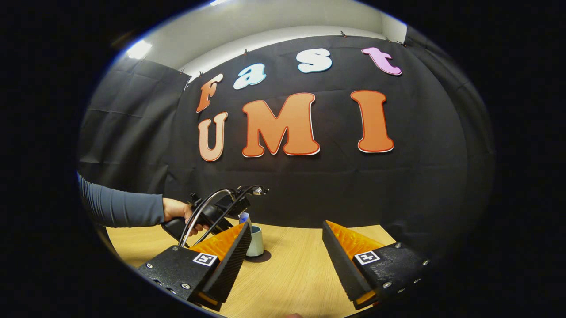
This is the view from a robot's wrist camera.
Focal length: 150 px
What depth would a depth sensor at the camera report for point (381, 108)? Use a full sentence.

The distance from the camera to point (381, 108) is 43.7 cm.

Out of point (358, 179) and point (198, 250), which one is the farther away? Use a full sentence.

Of point (358, 179) and point (198, 250), the more remote from the camera is point (358, 179).

Distance of point (219, 178) from the lens? Use a full sentence.

Point (219, 178) sits 74.8 cm from the camera.

How far would I have to move to get from point (381, 108) to point (192, 85) in a straight line? Use a full sentence.

A string stretched from point (381, 108) to point (192, 85) would measure 143.2 cm.

I'm checking: point (298, 225) further than 40 cm from the camera? (yes/no)

yes

